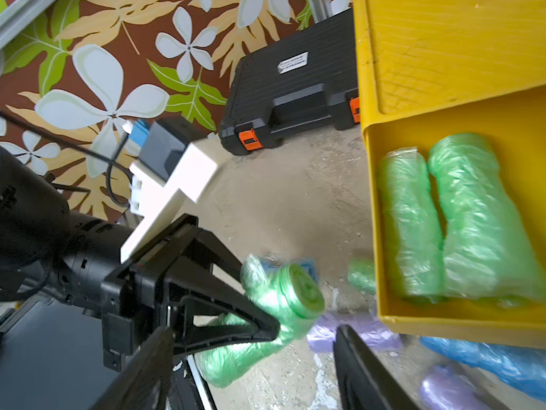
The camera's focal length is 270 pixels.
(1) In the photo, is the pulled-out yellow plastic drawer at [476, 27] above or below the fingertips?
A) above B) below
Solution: A
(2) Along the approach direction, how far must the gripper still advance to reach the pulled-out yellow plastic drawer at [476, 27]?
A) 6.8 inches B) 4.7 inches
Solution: A
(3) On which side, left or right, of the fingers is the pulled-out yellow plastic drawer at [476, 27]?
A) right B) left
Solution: A
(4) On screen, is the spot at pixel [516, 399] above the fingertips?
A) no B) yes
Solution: A
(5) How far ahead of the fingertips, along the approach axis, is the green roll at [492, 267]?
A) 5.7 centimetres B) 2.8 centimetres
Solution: A
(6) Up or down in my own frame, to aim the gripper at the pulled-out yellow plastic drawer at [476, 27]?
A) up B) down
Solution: A
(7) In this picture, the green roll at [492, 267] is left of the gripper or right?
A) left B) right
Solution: B
